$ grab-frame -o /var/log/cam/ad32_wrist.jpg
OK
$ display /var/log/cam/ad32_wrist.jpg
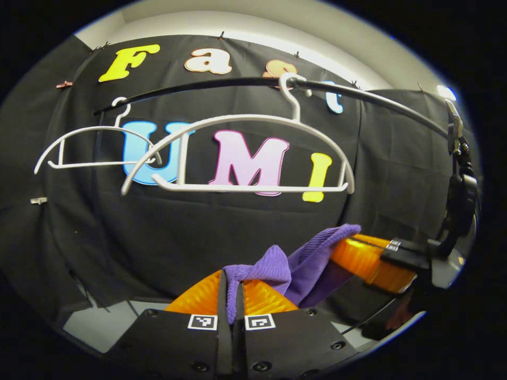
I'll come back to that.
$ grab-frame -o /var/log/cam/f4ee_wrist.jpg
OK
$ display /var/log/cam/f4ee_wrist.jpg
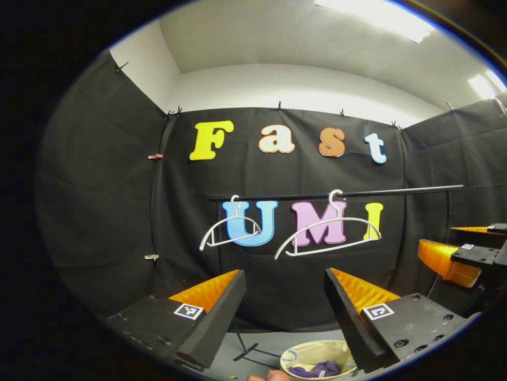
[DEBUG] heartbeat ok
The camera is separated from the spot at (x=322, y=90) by 139.5 cm.
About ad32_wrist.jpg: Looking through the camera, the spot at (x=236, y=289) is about 9.6 cm away.
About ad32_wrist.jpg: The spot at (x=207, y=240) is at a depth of 73.3 cm.
